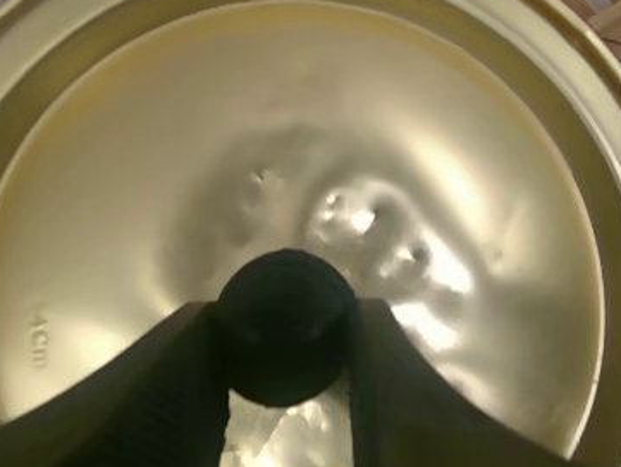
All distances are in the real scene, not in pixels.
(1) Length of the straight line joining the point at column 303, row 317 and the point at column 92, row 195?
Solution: The point at column 303, row 317 and the point at column 92, row 195 sit about 2 inches from each other.
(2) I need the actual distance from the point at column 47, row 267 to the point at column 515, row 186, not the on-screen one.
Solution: The point at column 47, row 267 and the point at column 515, row 186 are 4 inches apart.
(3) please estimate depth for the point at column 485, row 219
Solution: In this image, the depth of the point at column 485, row 219 is roughly 6 inches.
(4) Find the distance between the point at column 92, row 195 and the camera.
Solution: The distance between the lens and the point at column 92, row 195 is 6 inches.
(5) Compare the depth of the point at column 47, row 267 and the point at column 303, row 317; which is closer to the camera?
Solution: Between the point at column 303, row 317 and the point at column 47, row 267, the nearer to the camera turns out to be the point at column 303, row 317.
